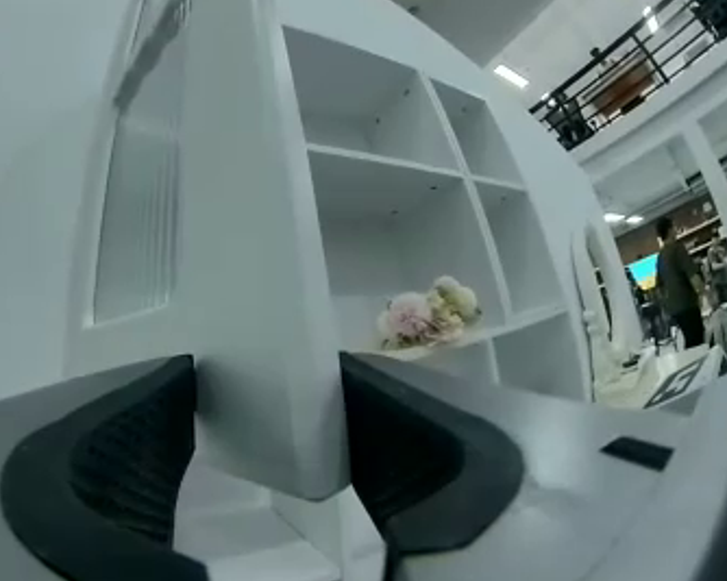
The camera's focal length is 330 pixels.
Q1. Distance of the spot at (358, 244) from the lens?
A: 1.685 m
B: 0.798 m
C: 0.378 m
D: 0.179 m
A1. B

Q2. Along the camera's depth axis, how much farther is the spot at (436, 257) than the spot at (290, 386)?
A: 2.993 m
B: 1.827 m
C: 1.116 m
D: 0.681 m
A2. D

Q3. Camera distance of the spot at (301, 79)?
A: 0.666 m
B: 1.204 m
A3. A

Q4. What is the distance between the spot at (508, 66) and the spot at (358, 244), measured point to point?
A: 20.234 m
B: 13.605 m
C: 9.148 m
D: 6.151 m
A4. D

